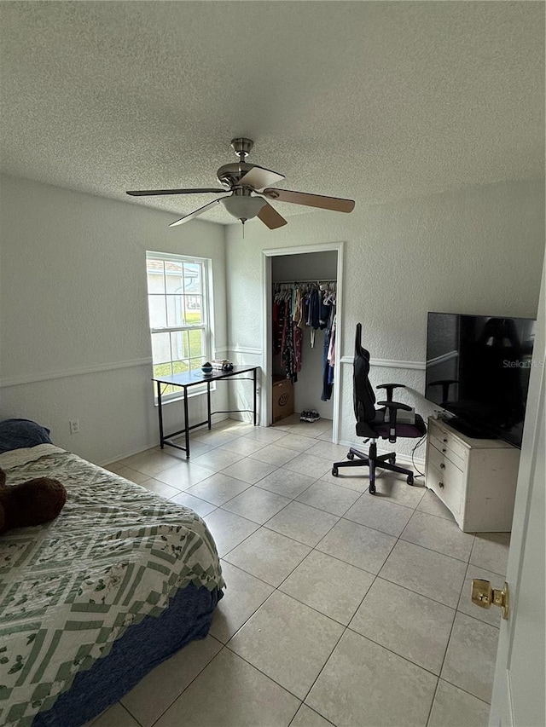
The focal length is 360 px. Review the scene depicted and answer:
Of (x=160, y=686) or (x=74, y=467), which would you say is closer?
(x=160, y=686)

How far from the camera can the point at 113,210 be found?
128 inches

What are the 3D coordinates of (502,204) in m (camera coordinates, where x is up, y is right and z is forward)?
(1.20, 1.74, 2.73)

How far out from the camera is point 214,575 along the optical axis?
5.64ft

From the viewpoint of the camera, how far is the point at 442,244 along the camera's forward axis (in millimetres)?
3020

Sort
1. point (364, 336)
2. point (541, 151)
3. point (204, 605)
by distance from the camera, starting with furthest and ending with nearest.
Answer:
point (364, 336), point (541, 151), point (204, 605)

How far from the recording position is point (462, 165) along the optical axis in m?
2.36

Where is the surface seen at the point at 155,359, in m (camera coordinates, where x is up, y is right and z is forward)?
(0.05, -1.25, 3.86)

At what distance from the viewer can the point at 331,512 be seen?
262 cm

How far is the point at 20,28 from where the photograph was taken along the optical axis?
1189 millimetres

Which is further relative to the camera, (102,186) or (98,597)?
(102,186)

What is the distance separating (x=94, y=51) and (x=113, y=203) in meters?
2.10

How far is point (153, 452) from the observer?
143 inches

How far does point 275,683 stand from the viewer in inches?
57.5

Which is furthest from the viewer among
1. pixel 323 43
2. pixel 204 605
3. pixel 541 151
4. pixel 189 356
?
pixel 189 356

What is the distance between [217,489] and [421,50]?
289cm

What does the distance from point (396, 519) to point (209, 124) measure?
270cm

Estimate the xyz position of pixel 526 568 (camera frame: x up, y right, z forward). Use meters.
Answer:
(-0.37, 0.46, 0.66)

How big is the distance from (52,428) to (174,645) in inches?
82.7

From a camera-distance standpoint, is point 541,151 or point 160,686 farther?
point 541,151

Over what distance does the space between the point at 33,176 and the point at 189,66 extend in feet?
6.15

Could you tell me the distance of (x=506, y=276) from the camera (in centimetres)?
278

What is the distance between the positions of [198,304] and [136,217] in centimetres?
118
